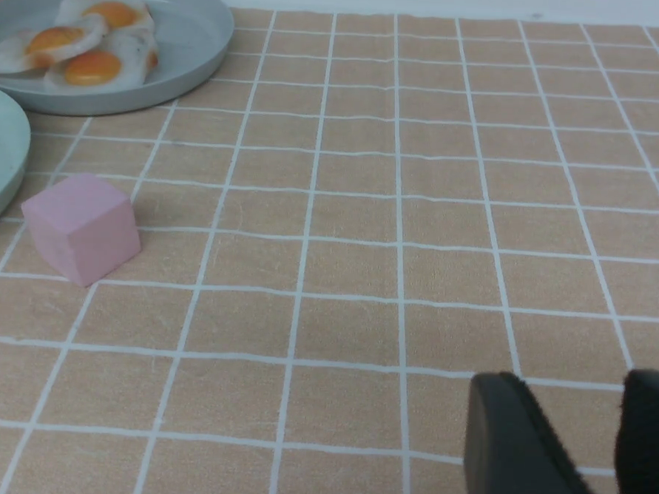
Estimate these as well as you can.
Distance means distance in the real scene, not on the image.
**Question:** Measure pixel (384, 272) to pixel (463, 174), straight line.
**Answer:** 9.4 cm

**Question:** Measure pixel (380, 459) to pixel (256, 114), straight line.
**Answer:** 25.0 cm

**Question:** Measure pixel (139, 461) to pixel (326, 484), straight line.
**Answer:** 7.0 cm

**Question:** Which lies at a shorter distance from the camera: pixel (380, 459) or pixel (463, 174)?
**Answer:** pixel (380, 459)

**Question:** What is the distance between the camera and pixel (453, 178)?
**Answer:** 38.1 cm

